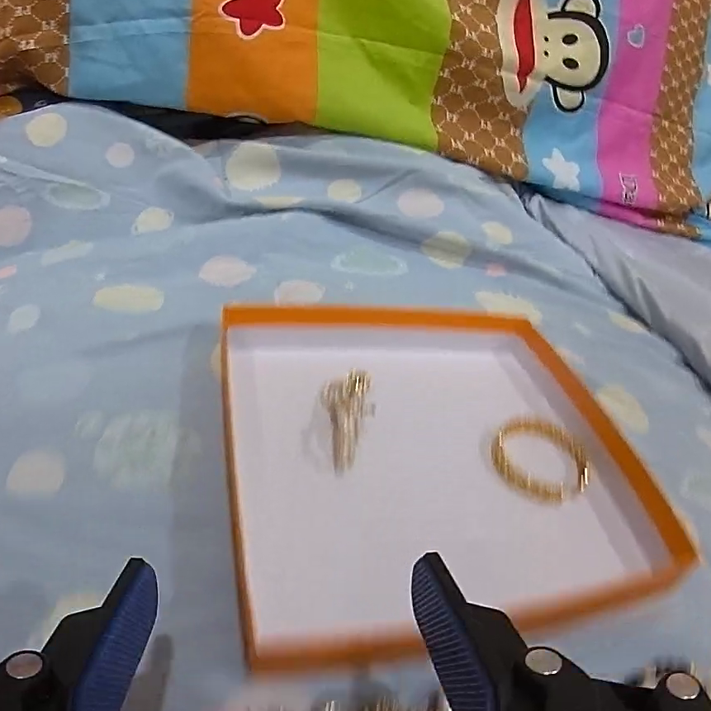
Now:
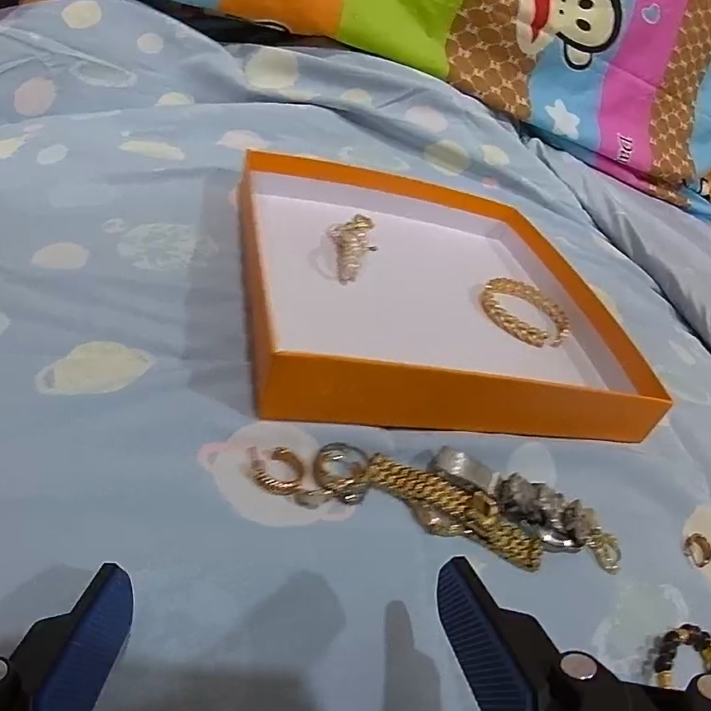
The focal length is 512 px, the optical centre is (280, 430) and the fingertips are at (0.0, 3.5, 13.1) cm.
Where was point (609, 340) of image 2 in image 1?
[631, 478]
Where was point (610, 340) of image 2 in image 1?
[633, 478]
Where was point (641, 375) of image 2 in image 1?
[666, 523]
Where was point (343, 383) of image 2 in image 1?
[334, 655]
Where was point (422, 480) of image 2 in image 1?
out of view
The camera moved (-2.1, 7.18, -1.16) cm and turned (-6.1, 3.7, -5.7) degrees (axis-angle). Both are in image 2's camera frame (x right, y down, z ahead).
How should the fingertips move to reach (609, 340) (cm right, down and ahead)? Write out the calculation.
Same point in image 1: (631, 478)
Lens distortion: too large to triangulate
Depth ≈ 24.8 cm
Right of the camera ≈ 19.0 cm
Down from the camera ≈ -5.2 cm
Offset = (right, down, depth) - fingertips = (19.0, -5.2, 24.8) - (0.0, 3.5, 13.1) = (19.0, -8.7, 11.7) cm
Between the fingers? no
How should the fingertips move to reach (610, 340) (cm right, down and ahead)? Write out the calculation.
Same point in image 1: (633, 478)
Lens distortion: too large to triangulate
Depth ≈ 24.7 cm
Right of the camera ≈ 19.0 cm
Down from the camera ≈ -5.2 cm
Offset = (right, down, depth) - fingertips = (19.0, -5.2, 24.7) - (0.0, 3.5, 13.1) = (19.0, -8.7, 11.6) cm
Between the fingers? no
